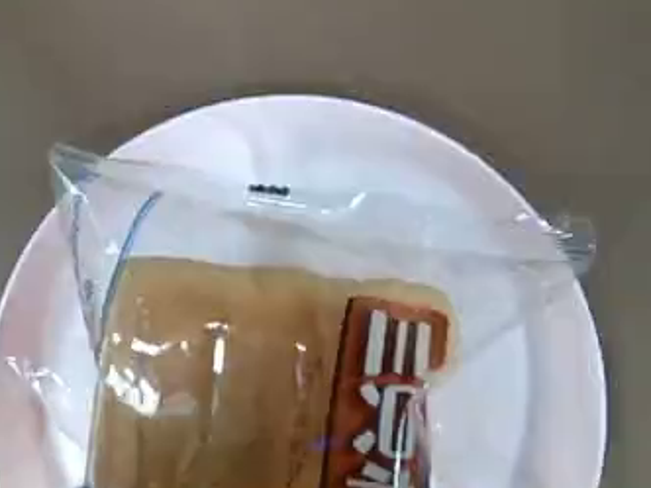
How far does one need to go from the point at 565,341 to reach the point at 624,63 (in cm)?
9.1

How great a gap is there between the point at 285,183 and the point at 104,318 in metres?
0.092

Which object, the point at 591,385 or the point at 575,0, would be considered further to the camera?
the point at 575,0

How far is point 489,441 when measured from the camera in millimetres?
232

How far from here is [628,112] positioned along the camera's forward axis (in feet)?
0.804

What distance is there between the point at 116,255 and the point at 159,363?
9.1cm

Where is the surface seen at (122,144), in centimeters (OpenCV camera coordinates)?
(-6.6, -3.3, 24.4)

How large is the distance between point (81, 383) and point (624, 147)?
18.7 cm

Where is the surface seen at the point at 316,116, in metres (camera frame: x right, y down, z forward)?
(-0.003, -0.039, 0.230)

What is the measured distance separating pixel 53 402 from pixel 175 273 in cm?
10.3

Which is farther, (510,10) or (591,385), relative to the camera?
(510,10)

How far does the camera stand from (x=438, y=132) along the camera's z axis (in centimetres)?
24.5

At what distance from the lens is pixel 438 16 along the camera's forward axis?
0.246m

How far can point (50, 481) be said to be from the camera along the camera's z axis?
23.2cm

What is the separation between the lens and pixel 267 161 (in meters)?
0.236

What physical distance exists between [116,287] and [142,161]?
83mm

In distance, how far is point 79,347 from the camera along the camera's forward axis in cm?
23.6

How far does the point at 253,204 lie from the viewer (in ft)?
0.777

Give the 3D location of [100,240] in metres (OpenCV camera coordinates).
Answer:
(-0.071, -0.001, 0.235)

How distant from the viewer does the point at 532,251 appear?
22.7 centimetres
